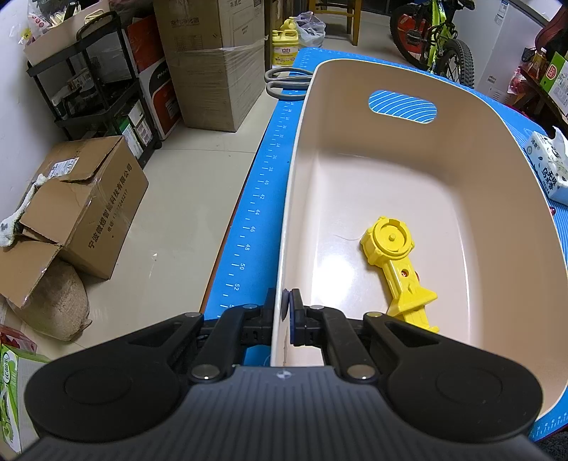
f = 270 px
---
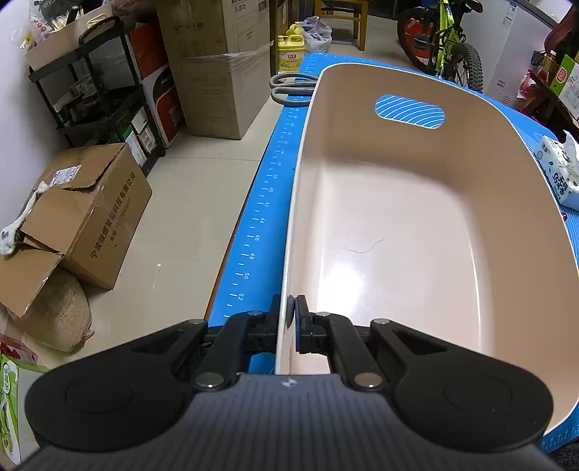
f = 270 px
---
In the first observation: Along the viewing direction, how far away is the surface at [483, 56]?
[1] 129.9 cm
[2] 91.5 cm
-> 2
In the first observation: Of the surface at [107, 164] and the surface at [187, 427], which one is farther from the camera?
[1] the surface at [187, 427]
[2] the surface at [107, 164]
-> 2
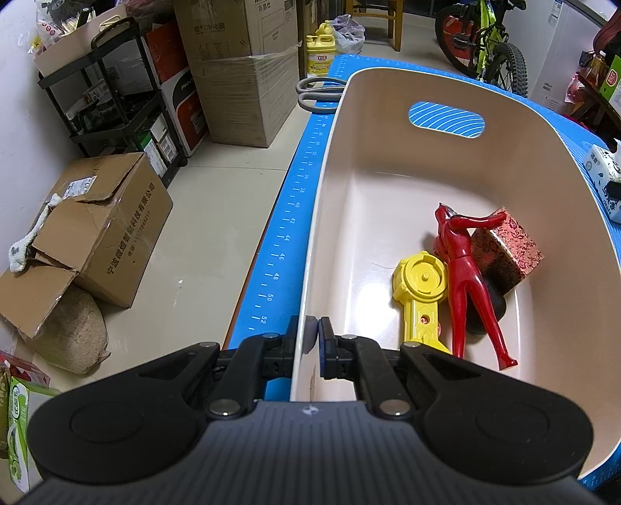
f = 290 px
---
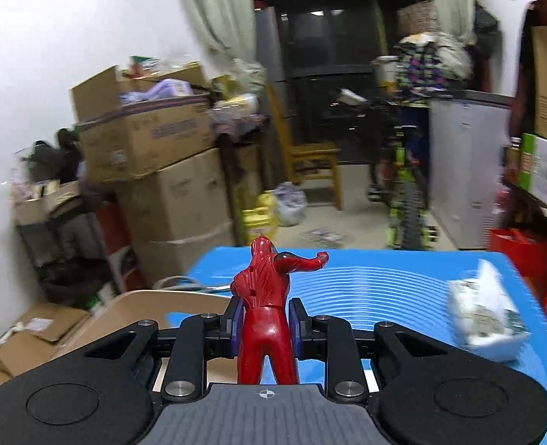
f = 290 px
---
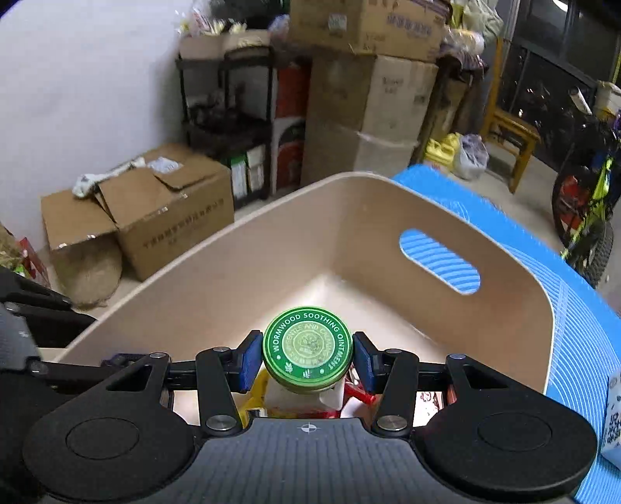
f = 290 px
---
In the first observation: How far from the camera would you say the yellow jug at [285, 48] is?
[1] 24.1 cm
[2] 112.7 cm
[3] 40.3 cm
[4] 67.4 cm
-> 2
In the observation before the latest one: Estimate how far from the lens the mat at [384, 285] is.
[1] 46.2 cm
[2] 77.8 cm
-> 1
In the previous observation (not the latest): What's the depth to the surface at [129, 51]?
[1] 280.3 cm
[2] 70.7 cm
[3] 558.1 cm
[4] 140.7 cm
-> 4
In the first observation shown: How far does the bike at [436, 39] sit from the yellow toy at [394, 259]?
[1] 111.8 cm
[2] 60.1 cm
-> 1
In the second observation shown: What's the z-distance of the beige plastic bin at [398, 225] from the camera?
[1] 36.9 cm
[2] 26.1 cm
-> 2
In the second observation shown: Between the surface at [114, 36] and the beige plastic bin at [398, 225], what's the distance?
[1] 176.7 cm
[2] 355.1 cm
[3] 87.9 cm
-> 3
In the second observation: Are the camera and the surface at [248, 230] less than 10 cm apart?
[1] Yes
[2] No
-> 2
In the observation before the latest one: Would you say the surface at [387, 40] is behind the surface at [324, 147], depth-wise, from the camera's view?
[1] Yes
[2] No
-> 1
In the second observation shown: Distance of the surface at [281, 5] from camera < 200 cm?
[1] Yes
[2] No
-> 1
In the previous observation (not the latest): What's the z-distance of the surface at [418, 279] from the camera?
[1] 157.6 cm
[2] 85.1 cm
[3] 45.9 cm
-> 3
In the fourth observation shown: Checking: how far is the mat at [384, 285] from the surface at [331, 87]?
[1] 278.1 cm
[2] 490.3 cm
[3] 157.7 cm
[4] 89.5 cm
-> 1
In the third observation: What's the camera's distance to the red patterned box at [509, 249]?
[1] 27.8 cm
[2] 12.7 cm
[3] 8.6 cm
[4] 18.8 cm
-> 4
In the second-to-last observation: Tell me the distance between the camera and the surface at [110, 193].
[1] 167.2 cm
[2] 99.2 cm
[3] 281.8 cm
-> 2
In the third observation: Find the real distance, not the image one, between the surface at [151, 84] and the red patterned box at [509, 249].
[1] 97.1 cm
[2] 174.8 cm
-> 1
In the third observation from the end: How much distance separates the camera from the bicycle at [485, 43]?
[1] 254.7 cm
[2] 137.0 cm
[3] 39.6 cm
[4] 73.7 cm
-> 4
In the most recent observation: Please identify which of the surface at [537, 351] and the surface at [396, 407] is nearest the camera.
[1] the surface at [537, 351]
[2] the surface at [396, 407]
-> 2
